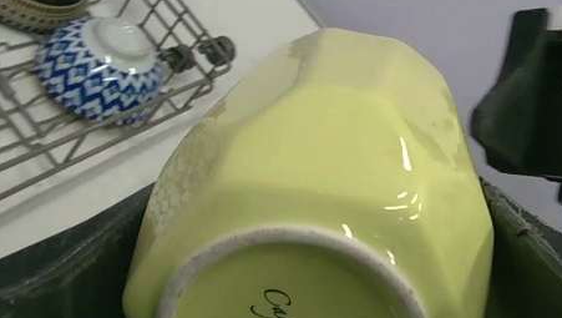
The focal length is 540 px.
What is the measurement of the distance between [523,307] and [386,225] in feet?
0.127

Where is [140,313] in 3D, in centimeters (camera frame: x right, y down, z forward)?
(-2.4, 2.7, 9.8)

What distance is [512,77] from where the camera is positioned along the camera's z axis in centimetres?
27.0

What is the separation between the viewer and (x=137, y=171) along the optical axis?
525 millimetres

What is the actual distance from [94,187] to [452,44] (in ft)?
1.874

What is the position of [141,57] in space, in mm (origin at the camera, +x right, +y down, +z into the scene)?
(-126, -93, 509)

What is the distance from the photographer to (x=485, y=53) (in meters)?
0.788

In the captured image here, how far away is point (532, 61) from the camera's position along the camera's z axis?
287 mm

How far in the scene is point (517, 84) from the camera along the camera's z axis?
273 mm

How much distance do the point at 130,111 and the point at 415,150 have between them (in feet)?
1.437

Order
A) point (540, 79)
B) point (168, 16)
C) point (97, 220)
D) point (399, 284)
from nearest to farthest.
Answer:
point (399, 284) → point (97, 220) → point (540, 79) → point (168, 16)

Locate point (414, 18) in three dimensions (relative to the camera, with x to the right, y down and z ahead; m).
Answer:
(0.212, -0.223, 0.826)

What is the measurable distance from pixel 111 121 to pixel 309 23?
1.392 feet

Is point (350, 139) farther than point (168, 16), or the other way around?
point (168, 16)

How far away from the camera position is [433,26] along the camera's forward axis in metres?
0.815

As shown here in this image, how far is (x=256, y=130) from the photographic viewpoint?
97 millimetres

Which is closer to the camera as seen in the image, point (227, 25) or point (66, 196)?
point (66, 196)

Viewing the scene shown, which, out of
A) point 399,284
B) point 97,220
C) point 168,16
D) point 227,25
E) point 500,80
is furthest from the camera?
point 227,25

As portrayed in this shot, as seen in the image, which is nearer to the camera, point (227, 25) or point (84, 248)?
point (84, 248)

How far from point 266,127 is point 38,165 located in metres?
0.426

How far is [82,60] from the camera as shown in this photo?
482mm

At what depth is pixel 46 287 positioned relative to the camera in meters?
0.087

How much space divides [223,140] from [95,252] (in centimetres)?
3.1
